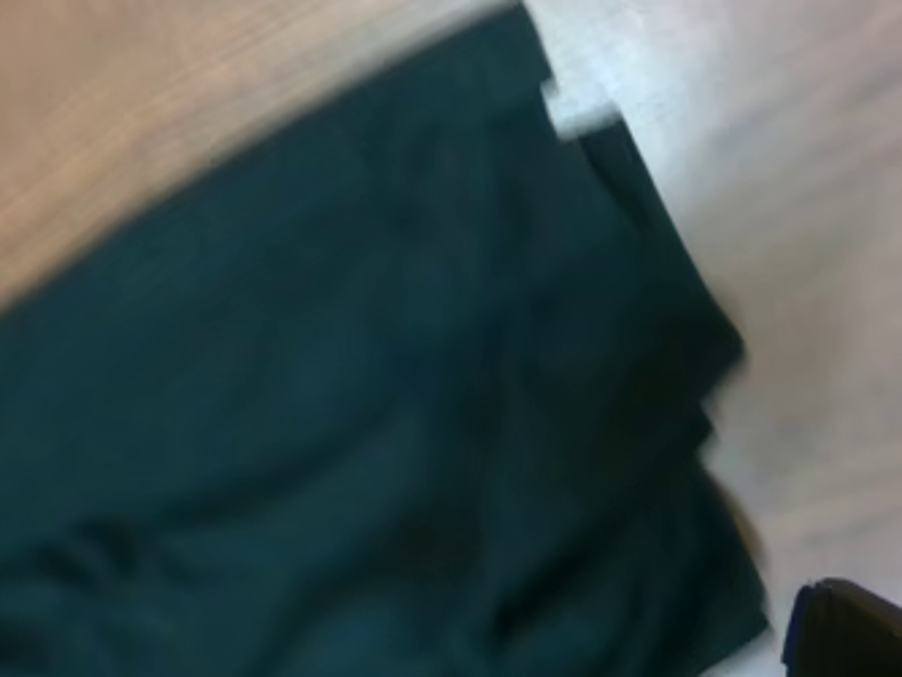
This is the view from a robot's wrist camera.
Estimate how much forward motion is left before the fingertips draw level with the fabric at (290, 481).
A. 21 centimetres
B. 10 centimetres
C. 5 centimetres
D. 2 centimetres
A. 21 centimetres
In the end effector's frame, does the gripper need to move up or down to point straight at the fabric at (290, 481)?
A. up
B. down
B. down
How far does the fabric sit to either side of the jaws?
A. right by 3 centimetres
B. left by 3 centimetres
B. left by 3 centimetres
